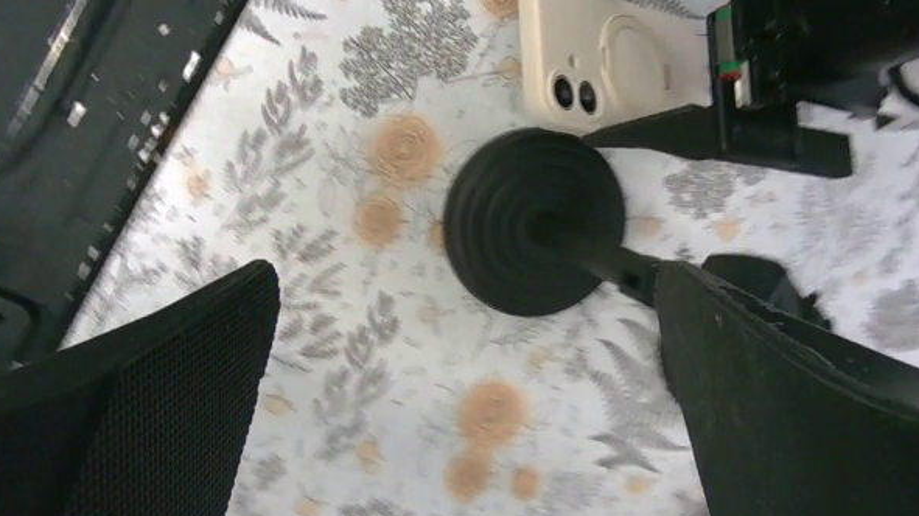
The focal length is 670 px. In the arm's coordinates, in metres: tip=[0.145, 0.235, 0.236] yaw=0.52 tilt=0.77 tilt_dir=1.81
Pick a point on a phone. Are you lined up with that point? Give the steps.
Phone: pixel (613, 55)
Going straight down, the gripper lands at: (363, 171)
Gap right in the image ≈ 0.121 m
Gap up in the image ≈ 0.062 m
Image right, in the arm's axes = (cos(yaw), sin(yaw)) = (cos(0.52), sin(0.52)) = (0.868, 0.497)
Image up, in the arm's axes = (-sin(yaw), cos(yaw)) = (-0.497, 0.868)
Move = gap right · image right + gap up · image up = 0.121 · (0.868, 0.497) + 0.062 · (-0.497, 0.868) = (0.074, 0.114) m
New position = tip + move = (0.145, 0.235) + (0.074, 0.114) = (0.219, 0.349) m
Distance to move = √(0.074² + 0.114²) = 0.136 m
Lined up (within 0.02 m)? 0.136 ≥ 0.02, so no
